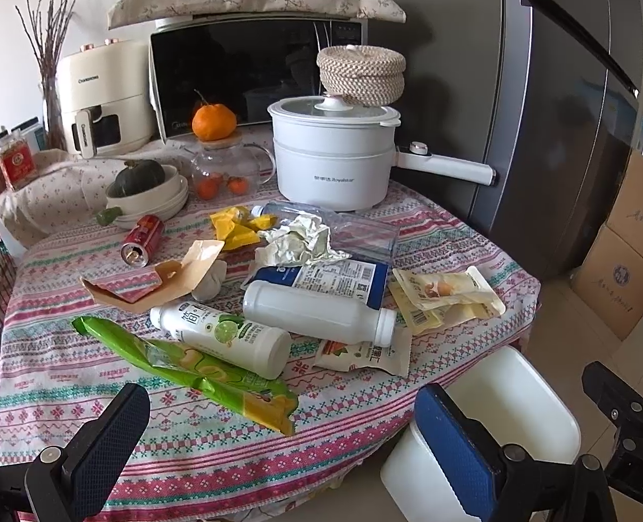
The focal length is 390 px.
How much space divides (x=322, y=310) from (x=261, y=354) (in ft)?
0.263

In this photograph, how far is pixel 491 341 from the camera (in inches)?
13.80

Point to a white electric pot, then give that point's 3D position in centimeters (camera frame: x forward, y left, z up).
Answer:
[330, 164], at (50.4, -1.7, 15.5)

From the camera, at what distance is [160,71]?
1.602 ft

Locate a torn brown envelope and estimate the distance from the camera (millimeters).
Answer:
[179,283], 362 millimeters

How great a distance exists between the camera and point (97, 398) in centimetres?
25.6

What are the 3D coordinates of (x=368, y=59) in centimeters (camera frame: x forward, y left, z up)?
(48.5, -9.3, 36.0)

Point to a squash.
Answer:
(136, 178)

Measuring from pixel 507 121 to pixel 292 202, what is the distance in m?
0.450

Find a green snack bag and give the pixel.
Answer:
[191,371]

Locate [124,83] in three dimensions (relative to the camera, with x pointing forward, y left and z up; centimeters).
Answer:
(54.4, 42.4, 42.2)

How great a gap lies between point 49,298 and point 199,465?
0.370 meters

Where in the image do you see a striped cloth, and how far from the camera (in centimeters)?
(201, 443), 24.3 centimeters

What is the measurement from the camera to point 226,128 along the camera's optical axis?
0.526m

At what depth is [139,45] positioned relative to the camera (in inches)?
20.22

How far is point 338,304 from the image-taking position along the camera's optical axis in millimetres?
329

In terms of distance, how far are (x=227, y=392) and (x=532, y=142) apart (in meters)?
0.679

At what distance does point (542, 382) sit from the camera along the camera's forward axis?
36.4 cm

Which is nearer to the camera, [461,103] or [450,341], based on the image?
[450,341]

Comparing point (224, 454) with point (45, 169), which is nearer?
point (224, 454)

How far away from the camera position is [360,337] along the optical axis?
31.8 centimetres

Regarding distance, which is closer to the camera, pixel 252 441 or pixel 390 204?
pixel 252 441

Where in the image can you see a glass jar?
[224, 177]
